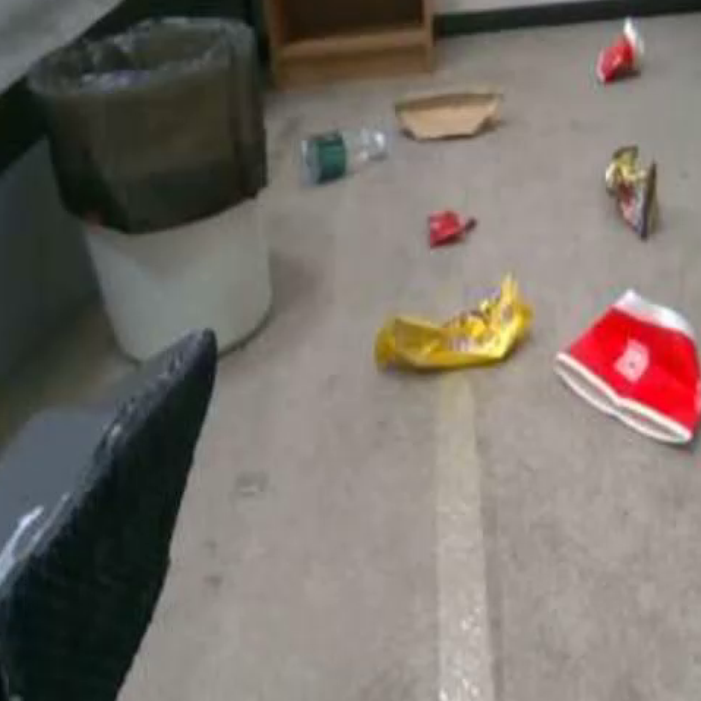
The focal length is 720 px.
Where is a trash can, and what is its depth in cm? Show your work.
Location: (154, 117)
Edge pixels: (77, 217), (265, 163)
Apparent size = √((265 − 77)² + (217 − 163)²) = 196 px
True size ≈ 20.4 cm
Distance from the camera = focal length × true size / apparent size = 720 × 20.4 / 196 = 74.9 cm
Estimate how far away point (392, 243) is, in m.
1.031
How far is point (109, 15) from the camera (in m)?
1.033
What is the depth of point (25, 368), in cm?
85.2
